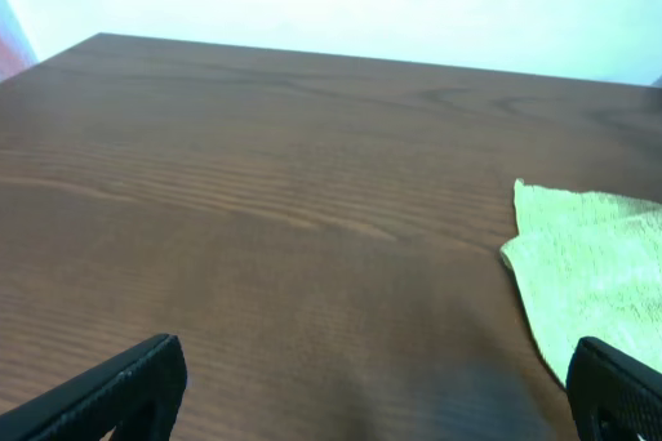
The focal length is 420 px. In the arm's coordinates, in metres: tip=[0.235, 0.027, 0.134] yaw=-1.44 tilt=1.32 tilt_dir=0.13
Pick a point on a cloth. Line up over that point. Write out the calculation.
Cloth: pixel (647, 275)
Going straight down, the gripper lands: below the picture
Gap right in the picture ≈ 0.199 m
Gap up in the picture ≈ 0.146 m
Picture right, in the arm's axes = (cos(yaw), sin(yaw)) = (cos(-1.44), sin(-1.44)) = (0.130, -0.991)
Picture up, in the arm's axes = (-sin(yaw), cos(yaw)) = (0.991, 0.130)
Move = gap right × picture right + gap up × picture up = 0.199 × (0.130, -0.991) + 0.146 × (0.991, 0.130) = (0.171, -0.178) m
Target = tip + move = (0.235, 0.027) + (0.171, -0.178) = (0.406, -0.151) m
Distance to move = √(0.171² + (-0.178)²) = 0.247 m
Lined up already (within 0.02 m)? 0.247 ≥ 0.02, so no
